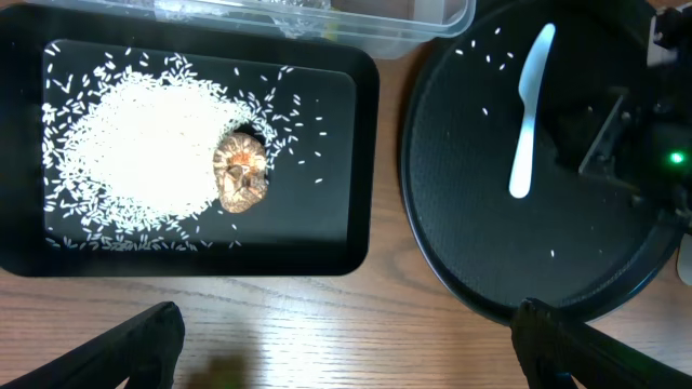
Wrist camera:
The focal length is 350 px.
Which lies at the greater depth: the point at column 502, row 280 or the point at column 2, row 218?
Answer: point at column 502, row 280
which is deeper the point at column 480, row 204 or the point at column 273, row 92
Answer: point at column 480, row 204
the depth at the shallow black tray at column 336, row 162? Give it in millimetres. Just the number.
Answer: 323
Give the depth of the point at column 96, row 263 relative to the camera. Give it in millimetres. Just the number.
Answer: 280
Please tell me the depth of the point at column 94, row 284 as seen from the camera. Give it in millimetres. Just the number.
Answer: 289
